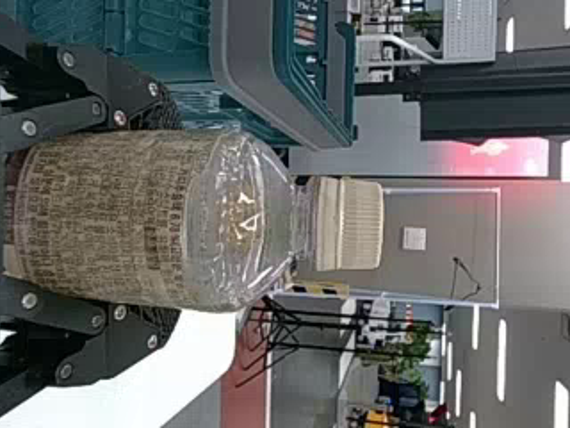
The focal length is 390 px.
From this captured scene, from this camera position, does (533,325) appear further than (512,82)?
Yes

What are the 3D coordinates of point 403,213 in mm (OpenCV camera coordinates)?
(686, -5, 2179)

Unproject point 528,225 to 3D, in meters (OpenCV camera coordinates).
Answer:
(1.312, 0.063, 1.953)

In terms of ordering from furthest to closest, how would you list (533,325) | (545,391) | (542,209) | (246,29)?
(533,325)
(545,391)
(542,209)
(246,29)

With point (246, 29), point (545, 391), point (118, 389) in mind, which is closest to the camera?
point (246, 29)

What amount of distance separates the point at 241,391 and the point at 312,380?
7.229ft

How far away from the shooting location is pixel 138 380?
517 mm

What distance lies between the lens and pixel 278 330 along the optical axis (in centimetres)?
316.7

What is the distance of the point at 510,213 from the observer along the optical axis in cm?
198.3

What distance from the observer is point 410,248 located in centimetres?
215.7

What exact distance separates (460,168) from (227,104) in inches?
80.30

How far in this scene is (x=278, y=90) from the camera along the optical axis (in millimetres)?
304

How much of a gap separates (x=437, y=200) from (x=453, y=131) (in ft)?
2.325

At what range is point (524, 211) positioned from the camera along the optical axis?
6.431 ft

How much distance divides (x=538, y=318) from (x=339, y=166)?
3.550 m

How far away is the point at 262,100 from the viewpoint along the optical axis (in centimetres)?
32.4

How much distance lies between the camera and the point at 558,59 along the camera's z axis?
1.333m

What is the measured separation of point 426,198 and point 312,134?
1856 millimetres

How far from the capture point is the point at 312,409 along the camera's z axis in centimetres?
483.4

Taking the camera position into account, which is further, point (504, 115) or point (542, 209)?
point (542, 209)

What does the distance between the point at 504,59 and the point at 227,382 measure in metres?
2.481

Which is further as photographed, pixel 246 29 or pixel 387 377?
pixel 387 377

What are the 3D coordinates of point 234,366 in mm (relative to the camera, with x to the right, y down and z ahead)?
(-347, 1064, 2752)
